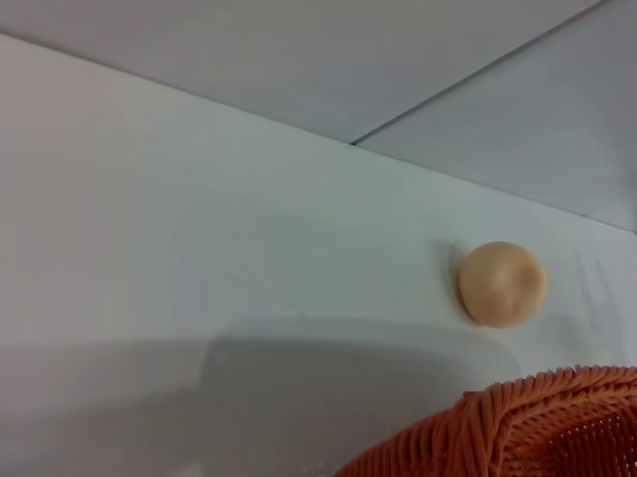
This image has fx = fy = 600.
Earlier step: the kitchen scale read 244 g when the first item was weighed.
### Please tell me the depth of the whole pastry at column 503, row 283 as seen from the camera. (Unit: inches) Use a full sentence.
The whole pastry at column 503, row 283 sits 16.1 in from the camera.

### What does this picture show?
A round, pale tan item sits on a white surface near a reddish-orange woven basket that is partly in view.

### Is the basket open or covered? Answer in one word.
Open

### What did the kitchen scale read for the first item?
The scale read 244 g.

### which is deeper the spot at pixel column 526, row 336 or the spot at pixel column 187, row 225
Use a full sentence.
Measured from the camera, the farther of the spot at pixel column 526, row 336 and the spot at pixel column 187, row 225 is the spot at pixel column 526, row 336.

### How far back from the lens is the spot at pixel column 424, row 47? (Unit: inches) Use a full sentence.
In this image, the depth of the spot at pixel column 424, row 47 is roughly 12.4 in.

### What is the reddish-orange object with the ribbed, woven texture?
A woven basket

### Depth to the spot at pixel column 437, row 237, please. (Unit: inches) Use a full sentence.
Relative to the camera, the spot at pixel column 437, row 237 sits at a depth of 17.5 in.

